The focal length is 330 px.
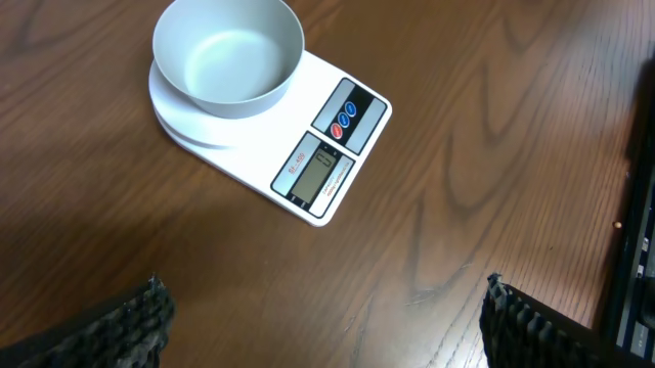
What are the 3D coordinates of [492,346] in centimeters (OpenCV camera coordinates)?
(4.7, 4.6, 9.4)

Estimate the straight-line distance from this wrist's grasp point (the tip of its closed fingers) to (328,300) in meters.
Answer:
0.210

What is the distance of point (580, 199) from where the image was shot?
0.354 metres

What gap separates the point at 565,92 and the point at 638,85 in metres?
0.106

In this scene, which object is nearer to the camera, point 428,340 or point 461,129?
point 428,340

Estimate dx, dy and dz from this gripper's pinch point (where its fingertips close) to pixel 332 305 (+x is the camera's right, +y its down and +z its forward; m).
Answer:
(0.003, 0.073, 0.197)

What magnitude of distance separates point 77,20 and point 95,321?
41.9 cm

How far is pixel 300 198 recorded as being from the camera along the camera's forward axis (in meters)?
0.301

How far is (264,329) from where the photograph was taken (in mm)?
280

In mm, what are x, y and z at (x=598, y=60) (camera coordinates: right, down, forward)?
(344, -159, 422)

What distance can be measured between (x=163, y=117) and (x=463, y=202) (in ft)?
0.975

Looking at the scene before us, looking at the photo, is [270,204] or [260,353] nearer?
[260,353]

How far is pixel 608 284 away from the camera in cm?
32.7

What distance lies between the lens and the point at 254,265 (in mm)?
296

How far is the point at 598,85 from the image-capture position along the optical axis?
16.10 inches

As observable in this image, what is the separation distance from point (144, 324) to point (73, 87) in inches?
13.73

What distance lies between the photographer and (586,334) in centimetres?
6.6

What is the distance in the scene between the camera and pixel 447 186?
342 millimetres

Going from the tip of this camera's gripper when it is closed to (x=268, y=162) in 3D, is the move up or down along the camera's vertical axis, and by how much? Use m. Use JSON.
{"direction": "up", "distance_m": 0.054}

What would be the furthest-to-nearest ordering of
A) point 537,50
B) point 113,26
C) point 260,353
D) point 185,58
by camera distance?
1. point 537,50
2. point 113,26
3. point 185,58
4. point 260,353

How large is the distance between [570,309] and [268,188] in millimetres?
309

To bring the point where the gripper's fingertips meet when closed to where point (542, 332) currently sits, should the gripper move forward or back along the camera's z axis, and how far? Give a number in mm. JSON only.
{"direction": "back", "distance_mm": 22}

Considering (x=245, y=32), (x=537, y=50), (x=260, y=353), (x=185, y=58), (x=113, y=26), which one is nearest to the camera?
(x=260, y=353)

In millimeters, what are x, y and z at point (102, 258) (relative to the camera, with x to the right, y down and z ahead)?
(-196, 64, 284)

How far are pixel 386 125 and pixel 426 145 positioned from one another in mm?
48

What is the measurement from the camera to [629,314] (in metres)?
0.302
